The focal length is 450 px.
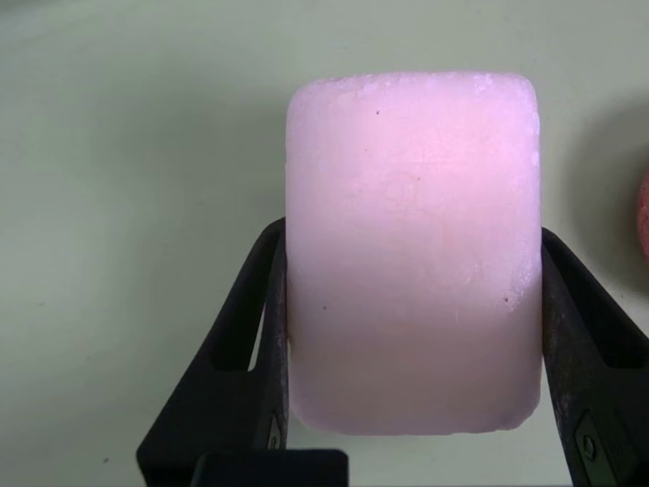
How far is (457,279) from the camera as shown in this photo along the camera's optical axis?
10.4 centimetres

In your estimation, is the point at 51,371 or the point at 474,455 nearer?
the point at 474,455

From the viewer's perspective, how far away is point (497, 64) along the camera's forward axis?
15.9 cm

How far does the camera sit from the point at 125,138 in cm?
18.1

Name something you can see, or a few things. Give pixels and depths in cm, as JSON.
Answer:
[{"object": "small white bar", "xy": [412, 168], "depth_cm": 10.5}]

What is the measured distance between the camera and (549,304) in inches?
4.01

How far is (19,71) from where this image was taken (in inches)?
7.40

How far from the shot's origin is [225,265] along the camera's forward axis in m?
0.173

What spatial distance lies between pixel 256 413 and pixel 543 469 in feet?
0.422

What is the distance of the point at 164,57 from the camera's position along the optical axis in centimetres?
17.9

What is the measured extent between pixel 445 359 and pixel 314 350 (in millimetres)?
32

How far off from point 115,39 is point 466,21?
5.28 inches

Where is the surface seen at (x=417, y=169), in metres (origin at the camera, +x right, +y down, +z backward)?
(0.022, -0.017, -0.105)

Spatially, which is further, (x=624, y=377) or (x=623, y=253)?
(x=623, y=253)

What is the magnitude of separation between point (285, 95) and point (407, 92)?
0.077m

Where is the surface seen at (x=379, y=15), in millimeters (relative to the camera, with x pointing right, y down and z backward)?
(21, -85, -167)

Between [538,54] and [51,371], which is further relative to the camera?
[51,371]

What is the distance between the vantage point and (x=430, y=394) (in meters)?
0.107
